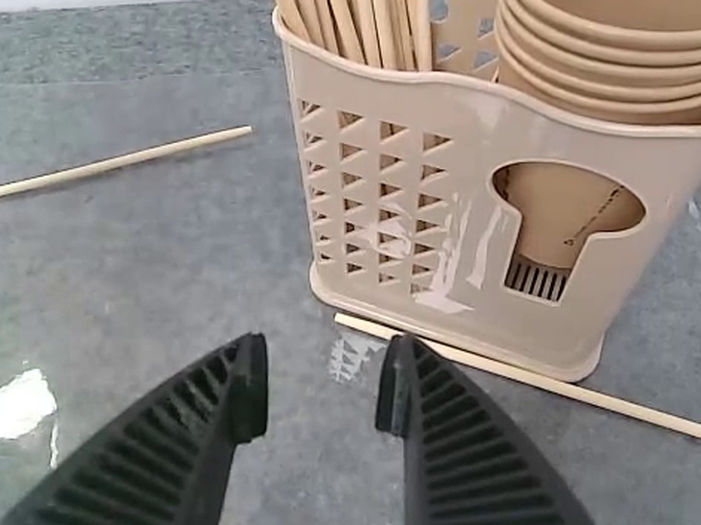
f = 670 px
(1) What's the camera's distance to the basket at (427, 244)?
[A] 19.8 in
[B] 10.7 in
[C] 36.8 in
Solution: [B] 10.7 in
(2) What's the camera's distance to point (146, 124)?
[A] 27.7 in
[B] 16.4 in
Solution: [B] 16.4 in
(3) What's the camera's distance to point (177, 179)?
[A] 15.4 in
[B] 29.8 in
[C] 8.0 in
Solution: [A] 15.4 in
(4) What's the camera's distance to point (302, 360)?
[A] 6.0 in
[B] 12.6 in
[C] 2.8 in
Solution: [B] 12.6 in
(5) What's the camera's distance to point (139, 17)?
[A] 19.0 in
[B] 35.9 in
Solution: [A] 19.0 in
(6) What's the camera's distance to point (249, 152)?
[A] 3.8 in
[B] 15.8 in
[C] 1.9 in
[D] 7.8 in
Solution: [B] 15.8 in
